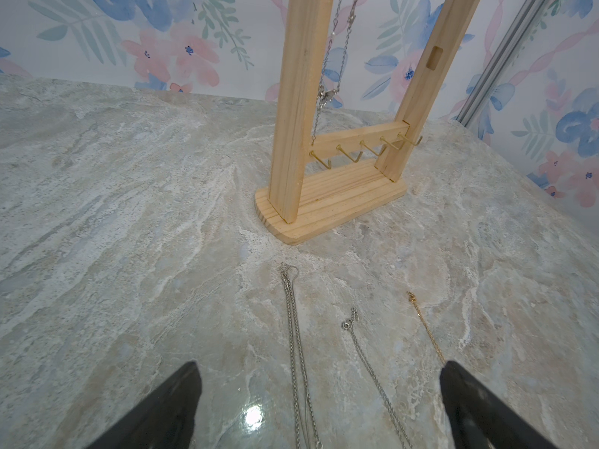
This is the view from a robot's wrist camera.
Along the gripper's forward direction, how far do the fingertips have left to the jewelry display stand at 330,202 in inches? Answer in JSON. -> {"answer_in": 10.0}
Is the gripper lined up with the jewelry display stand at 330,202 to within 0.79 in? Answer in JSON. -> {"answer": false}
